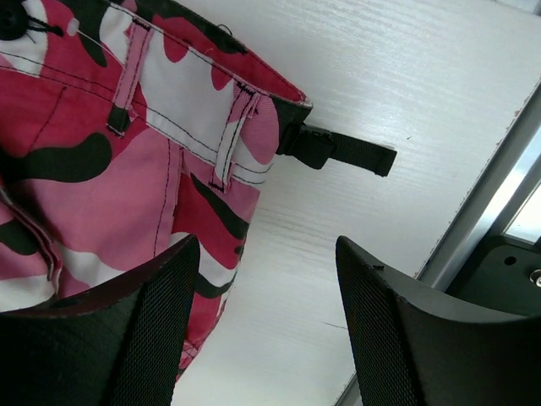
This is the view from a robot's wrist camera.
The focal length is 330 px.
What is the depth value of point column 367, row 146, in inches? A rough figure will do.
7 in
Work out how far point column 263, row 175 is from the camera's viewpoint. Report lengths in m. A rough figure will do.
0.17 m
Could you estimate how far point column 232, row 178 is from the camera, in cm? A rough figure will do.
17 cm
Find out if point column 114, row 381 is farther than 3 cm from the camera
Yes
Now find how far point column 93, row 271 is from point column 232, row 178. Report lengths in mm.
108 mm
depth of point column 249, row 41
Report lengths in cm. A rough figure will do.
16 cm
